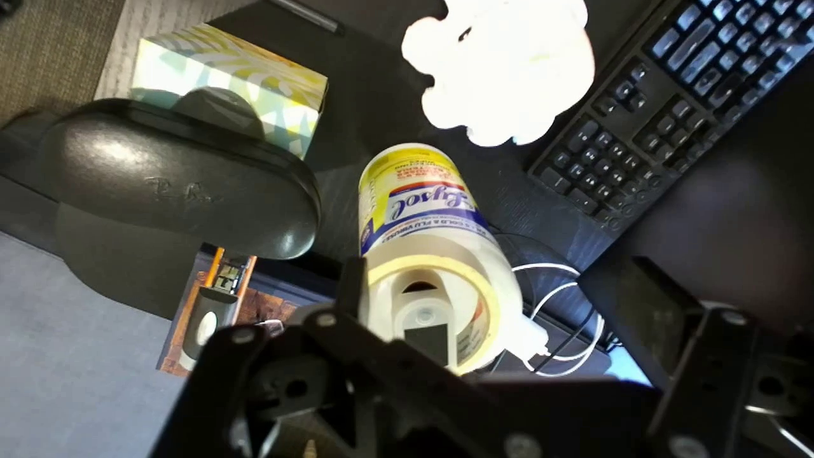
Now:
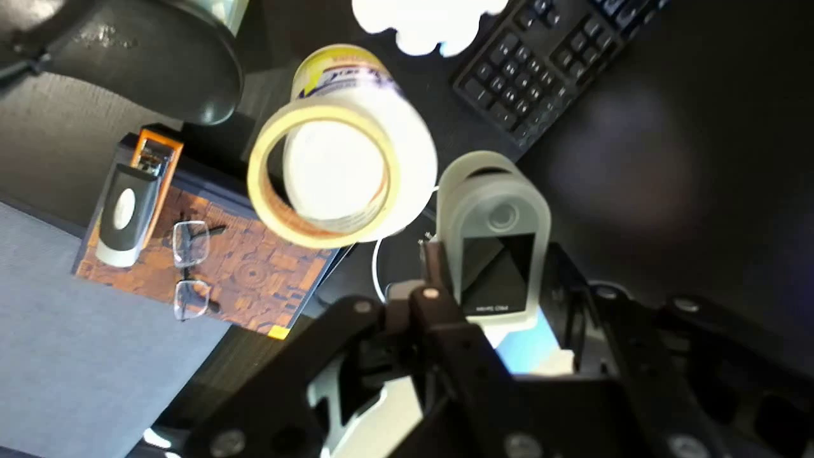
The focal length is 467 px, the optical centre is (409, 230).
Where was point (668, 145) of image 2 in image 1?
[772, 223]
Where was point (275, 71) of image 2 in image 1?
[344, 168]
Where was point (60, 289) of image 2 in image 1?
[144, 346]
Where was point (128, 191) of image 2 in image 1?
[210, 313]
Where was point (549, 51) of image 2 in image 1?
[632, 134]
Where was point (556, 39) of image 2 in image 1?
[640, 122]
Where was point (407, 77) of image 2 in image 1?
[477, 165]
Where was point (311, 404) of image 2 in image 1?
on the gripper
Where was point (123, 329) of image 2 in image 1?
hidden
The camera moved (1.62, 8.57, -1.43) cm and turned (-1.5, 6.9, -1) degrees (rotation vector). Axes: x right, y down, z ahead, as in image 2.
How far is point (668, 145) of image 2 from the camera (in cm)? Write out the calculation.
In image 1: (772, 223)
Lens distortion: small
With the camera's turn undone = (772, 223) rotated by (1.5, -6.9, 1) degrees = (689, 217)
Shift in y = 217 - 145 = 72 px
Pixels from centre = 217 - 230 = -13 px
Depth = (focal length * move down - pixels from centre * move ahead) / shift = (467 * 8.57 - (-13) * (-1.43)) / 72 = (4002.19 - 18.59) / 72 = 3983.6 / 72 = 55.3 cm
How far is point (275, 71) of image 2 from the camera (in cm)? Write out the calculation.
In image 1: (344, 168)
Lens distortion: small
With the camera's turn undone = (344, 168) rotated by (1.5, -6.9, 1) degrees = (286, 152)
Shift in y = 152 - 71 = 81 px
Pixels from centre = 152 - 230 = -78 px
Depth = (focal length * move down - pixels from centre * move ahead) / shift = (467 * 8.57 - (-78) * (-1.43)) / 81 = (4002.19 - 111.54) / 81 = 3890.65 / 81 = 48.0 cm
